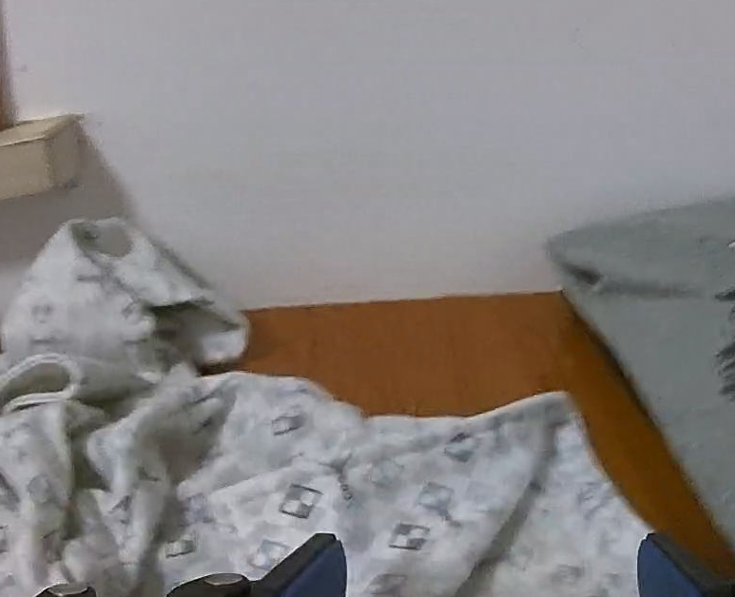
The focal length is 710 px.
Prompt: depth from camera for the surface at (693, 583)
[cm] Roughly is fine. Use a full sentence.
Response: The camera is separated from the surface at (693, 583) by 9 centimetres.

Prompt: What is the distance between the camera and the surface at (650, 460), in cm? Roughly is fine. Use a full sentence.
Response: The surface at (650, 460) has a depth from the camera of 24 centimetres.

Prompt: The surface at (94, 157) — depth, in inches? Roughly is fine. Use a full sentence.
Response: The distance between the lens and the surface at (94, 157) is 13 inches.

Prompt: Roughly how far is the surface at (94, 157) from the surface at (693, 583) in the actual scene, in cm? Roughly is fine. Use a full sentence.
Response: The segment joining the surface at (94, 157) and the surface at (693, 583) has a length of 32 centimetres.

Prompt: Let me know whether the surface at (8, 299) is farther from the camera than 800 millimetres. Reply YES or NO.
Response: NO

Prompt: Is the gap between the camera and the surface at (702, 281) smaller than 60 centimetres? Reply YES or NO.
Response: YES

